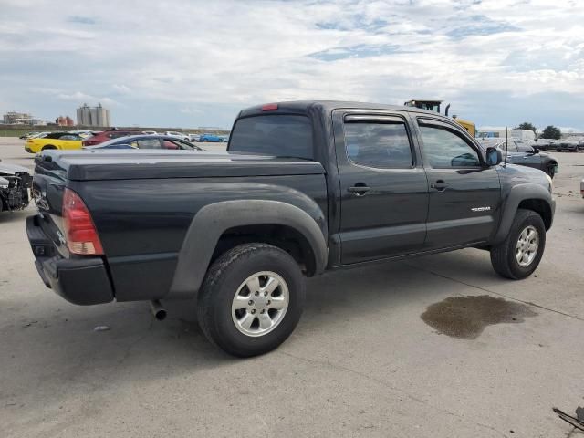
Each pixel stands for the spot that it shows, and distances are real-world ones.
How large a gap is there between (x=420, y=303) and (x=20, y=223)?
7002 millimetres

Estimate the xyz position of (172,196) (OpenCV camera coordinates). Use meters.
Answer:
(-0.74, -0.14, 3.04)

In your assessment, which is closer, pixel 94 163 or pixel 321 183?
pixel 94 163

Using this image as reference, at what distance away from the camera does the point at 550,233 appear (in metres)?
8.20

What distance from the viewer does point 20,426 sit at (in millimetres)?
2707

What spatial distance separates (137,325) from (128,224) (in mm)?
1549

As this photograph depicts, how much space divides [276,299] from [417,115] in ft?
7.37

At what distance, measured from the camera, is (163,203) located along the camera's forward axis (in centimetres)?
301

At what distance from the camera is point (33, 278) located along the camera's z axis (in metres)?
5.28

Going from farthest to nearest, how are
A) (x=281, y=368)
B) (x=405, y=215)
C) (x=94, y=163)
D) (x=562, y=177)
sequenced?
(x=562, y=177), (x=405, y=215), (x=281, y=368), (x=94, y=163)

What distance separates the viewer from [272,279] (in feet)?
11.4

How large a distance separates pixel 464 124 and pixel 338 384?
61.5 feet

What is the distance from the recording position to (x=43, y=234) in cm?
357

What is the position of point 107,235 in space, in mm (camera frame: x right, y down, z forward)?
(-1095, 100, 2883)

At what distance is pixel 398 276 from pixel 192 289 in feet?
10.2

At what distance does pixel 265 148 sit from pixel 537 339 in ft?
9.19

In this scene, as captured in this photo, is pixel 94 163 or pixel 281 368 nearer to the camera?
pixel 94 163

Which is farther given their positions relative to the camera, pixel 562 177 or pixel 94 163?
pixel 562 177

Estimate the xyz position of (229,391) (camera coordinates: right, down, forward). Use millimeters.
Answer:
(-398, 1095, 3098)

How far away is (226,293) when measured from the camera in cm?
327

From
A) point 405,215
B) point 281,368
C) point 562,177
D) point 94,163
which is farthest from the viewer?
point 562,177

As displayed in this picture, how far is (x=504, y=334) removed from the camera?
400 centimetres

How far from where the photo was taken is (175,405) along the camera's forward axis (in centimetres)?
293
